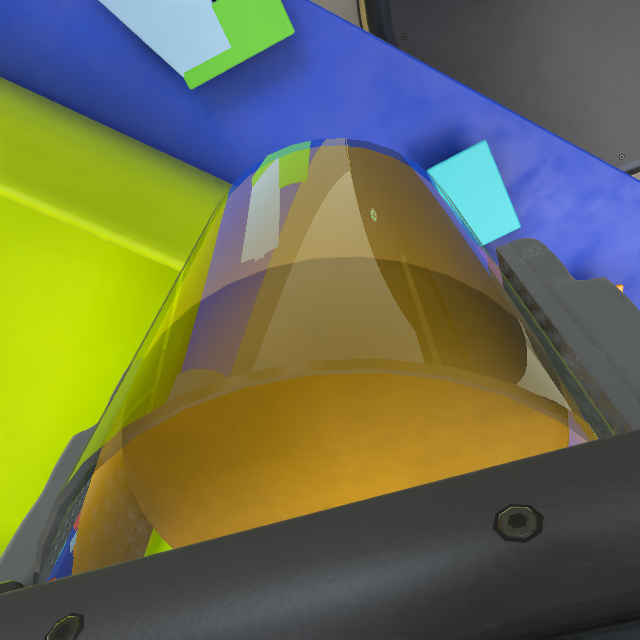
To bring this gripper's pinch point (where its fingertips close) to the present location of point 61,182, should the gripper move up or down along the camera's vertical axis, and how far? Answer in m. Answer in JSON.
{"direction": "up", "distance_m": 0.068}

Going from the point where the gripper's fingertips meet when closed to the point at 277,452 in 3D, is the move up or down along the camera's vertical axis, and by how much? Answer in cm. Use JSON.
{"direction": "down", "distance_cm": 2.2}

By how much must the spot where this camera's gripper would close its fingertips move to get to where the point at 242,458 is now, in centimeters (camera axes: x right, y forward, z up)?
(-1.9, -3.8, -2.4)

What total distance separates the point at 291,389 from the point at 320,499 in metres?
0.03

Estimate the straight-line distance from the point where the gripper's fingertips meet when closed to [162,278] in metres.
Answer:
0.30

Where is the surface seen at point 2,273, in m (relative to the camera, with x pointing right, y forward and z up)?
(-0.227, 0.425, 0.033)

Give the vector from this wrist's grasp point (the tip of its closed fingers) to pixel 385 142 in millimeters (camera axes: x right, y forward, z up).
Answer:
(39, 233, 120)

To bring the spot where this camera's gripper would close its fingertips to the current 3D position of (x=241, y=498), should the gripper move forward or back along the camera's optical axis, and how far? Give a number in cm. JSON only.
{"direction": "back", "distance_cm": 3.4}

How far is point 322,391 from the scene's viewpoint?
0.11m

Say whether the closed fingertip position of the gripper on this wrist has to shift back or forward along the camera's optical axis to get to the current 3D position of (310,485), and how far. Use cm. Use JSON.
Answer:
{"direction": "back", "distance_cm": 3.5}

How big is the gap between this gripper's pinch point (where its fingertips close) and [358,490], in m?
0.05

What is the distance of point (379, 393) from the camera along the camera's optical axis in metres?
0.11

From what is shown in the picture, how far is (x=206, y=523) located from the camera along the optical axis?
0.412 feet

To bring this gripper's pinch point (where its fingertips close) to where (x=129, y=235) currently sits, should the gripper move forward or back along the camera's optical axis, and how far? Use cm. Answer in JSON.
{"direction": "forward", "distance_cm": 10.8}

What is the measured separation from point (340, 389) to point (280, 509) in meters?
0.03

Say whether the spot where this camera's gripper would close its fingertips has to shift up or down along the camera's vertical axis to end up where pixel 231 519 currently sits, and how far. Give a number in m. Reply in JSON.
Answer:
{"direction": "down", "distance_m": 0.038}

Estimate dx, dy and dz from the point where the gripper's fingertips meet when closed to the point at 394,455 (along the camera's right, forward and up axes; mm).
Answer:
(11, -39, -23)

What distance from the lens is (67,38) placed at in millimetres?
361

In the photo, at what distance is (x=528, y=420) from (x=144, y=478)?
0.251 ft

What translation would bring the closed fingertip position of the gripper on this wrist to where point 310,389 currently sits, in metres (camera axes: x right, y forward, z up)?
(-0.005, -0.046, -0.009)
